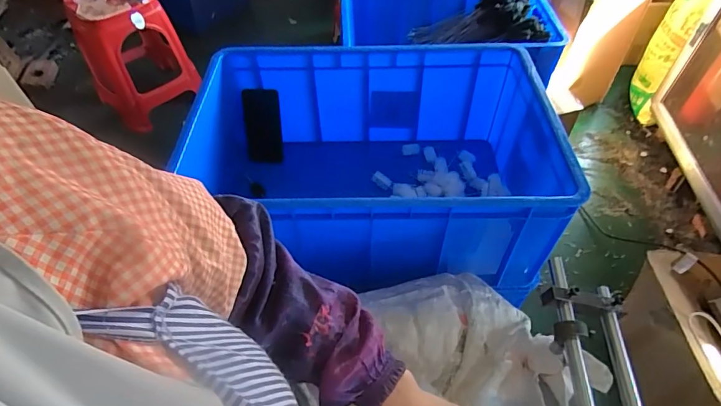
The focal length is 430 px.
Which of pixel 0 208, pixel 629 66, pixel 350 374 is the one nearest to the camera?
pixel 0 208

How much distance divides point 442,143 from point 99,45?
1464mm

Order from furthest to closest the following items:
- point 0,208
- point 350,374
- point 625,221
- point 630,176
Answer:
point 630,176
point 625,221
point 350,374
point 0,208

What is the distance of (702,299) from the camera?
1.12 m

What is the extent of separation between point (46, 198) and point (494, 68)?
2.774 feet

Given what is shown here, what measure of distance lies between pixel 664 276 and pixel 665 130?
2.468ft

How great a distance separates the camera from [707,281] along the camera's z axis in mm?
1115

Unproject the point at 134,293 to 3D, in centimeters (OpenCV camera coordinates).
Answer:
(-10.6, 4.3, 20.2)

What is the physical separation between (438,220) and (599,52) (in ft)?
4.78

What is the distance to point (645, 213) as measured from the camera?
4.952 feet

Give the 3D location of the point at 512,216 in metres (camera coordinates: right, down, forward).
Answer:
(0.216, 0.019, 0.610)

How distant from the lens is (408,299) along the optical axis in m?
0.64

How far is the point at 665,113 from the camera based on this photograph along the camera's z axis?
60.47 inches

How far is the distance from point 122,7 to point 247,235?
1.69 metres

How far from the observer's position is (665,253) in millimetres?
1135

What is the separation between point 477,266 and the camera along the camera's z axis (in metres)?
0.78

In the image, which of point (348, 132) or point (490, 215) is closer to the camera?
point (490, 215)

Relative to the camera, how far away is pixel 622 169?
5.460 ft

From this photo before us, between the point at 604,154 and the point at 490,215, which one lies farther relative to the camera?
the point at 604,154

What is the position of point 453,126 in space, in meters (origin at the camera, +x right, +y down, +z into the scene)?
(0.218, -0.178, 1.002)

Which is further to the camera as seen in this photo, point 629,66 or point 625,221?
point 629,66

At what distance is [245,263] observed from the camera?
14.38 inches

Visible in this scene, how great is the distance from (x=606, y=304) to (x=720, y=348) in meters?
0.80
